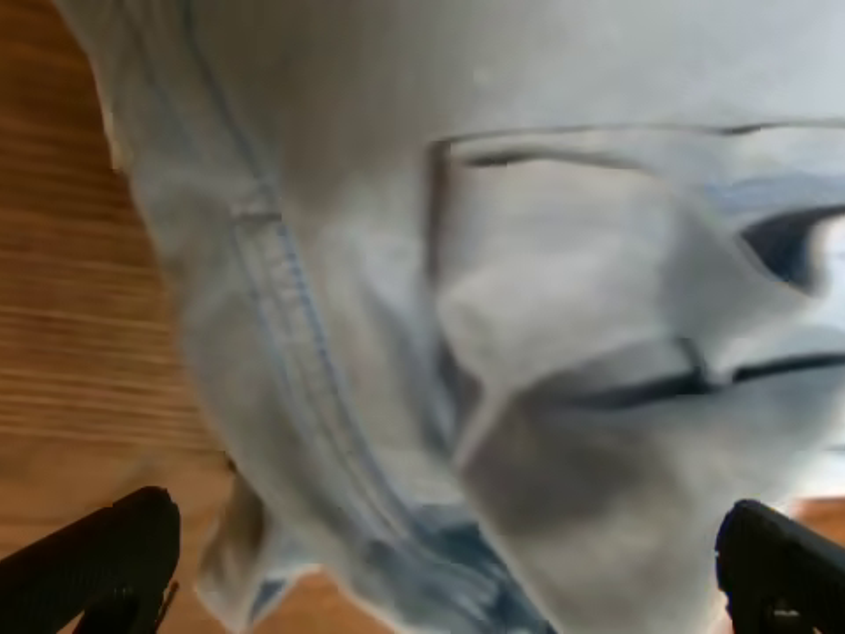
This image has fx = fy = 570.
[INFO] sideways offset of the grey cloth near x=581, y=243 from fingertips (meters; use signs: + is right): 0.023
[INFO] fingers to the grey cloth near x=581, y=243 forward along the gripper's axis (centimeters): 2.3
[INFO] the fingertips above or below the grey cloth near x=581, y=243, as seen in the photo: below
